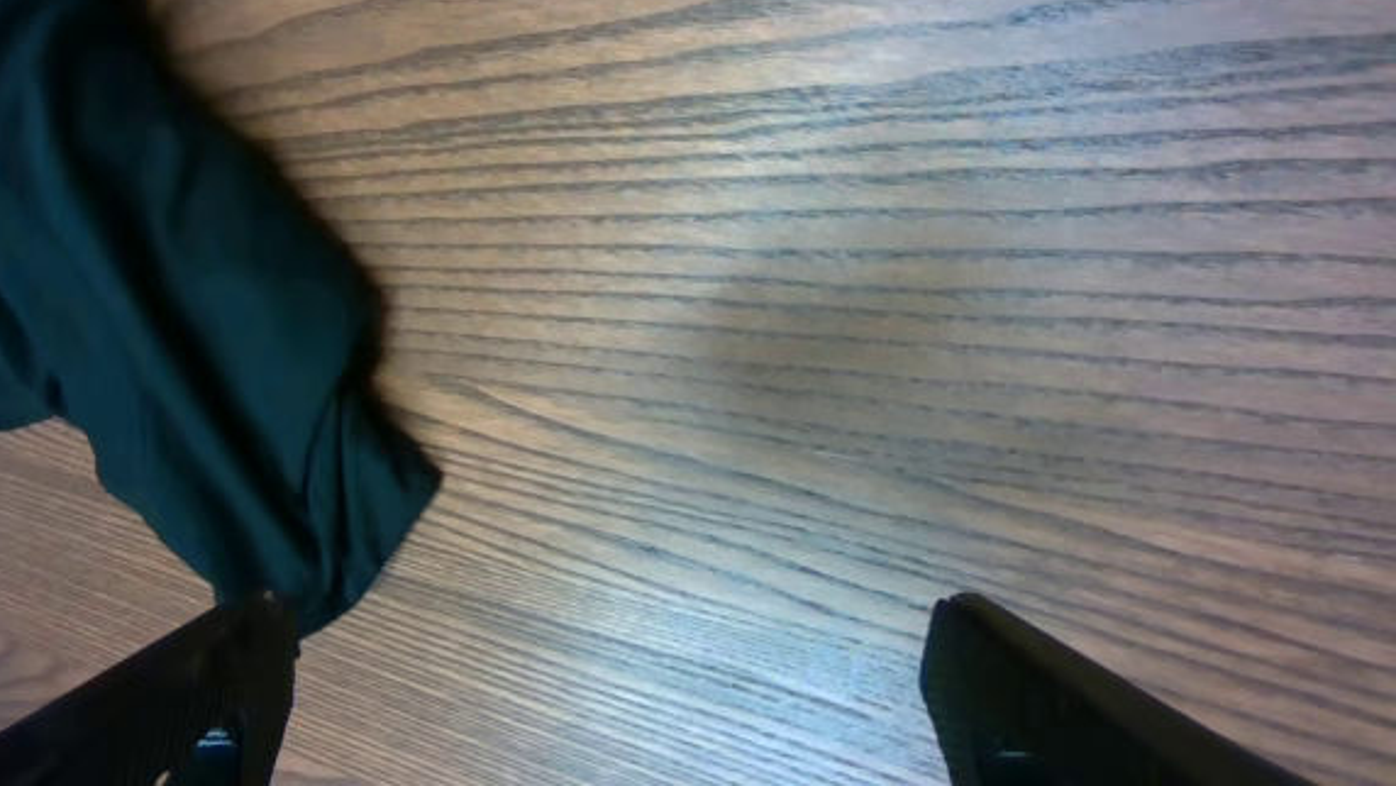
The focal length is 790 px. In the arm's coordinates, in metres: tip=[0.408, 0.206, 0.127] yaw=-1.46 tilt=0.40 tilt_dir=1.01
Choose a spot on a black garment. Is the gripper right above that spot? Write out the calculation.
Black garment: at (54, 198)
Going straight down, the gripper lands at: (763, 388)
Error right in the image ≈ -0.213 m
Error up in the image ≈ 0.050 m
Image right, in the arm's axes = (cos(yaw), sin(yaw)) = (cos(-1.46), sin(-1.46)) = (0.111, -0.994)
Image up, in the arm's axes = (-sin(yaw), cos(yaw)) = (0.994, 0.111)
Move = error right × image right + error up × image up = -0.213 × (0.111, -0.994) + 0.050 × (0.994, 0.111) = (0.026, 0.217) m
New position = tip + move = (0.408, 0.206) + (0.026, 0.217) = (0.434, 0.423) m
Length of the move = √(0.026² + 0.217²) = 0.219 m
Lined up (within 0.02 m)? 0.219 ≥ 0.02, so no
